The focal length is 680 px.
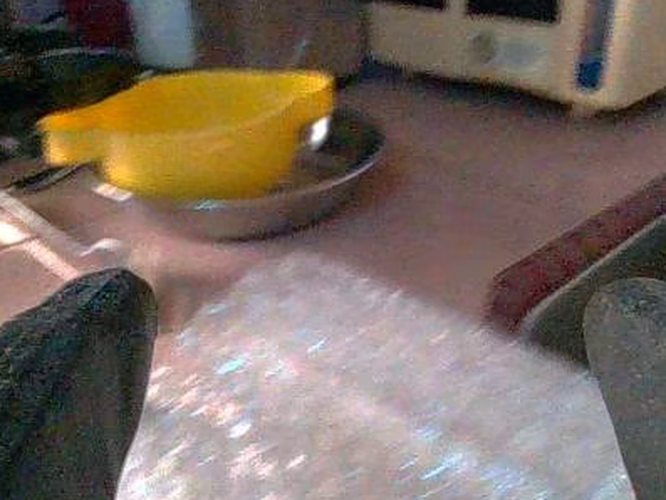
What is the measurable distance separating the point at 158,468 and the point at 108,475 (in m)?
0.110

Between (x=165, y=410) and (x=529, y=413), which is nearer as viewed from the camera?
(x=529, y=413)

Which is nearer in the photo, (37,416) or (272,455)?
(37,416)

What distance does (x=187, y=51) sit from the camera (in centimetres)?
60.0

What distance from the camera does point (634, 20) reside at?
1.334 ft

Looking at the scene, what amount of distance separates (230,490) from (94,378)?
107 millimetres

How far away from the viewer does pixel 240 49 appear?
0.510 metres

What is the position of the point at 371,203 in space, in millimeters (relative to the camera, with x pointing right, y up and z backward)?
(21, 25, -373)

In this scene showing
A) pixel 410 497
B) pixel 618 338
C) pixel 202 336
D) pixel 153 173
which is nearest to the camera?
pixel 618 338

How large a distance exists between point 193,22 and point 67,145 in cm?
28.3

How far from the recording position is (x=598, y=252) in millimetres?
336

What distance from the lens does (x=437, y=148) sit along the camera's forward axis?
43.7 centimetres

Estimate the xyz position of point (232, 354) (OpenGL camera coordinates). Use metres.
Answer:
(-0.032, -0.033, -0.213)

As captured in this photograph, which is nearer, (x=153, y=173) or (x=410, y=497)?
(x=410, y=497)

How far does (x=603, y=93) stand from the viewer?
42.9cm

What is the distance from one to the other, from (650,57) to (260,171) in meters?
0.268

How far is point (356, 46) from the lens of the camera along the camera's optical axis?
542 millimetres

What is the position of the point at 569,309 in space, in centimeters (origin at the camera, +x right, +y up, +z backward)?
(11.4, -2.9, -32.5)

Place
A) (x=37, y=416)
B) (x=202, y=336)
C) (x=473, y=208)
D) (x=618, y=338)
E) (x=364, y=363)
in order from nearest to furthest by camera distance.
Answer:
(x=37, y=416)
(x=618, y=338)
(x=364, y=363)
(x=202, y=336)
(x=473, y=208)

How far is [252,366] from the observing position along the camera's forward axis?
0.207 meters

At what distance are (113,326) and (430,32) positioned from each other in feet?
1.523

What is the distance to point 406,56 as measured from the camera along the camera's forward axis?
53.0 centimetres

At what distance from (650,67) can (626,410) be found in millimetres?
406
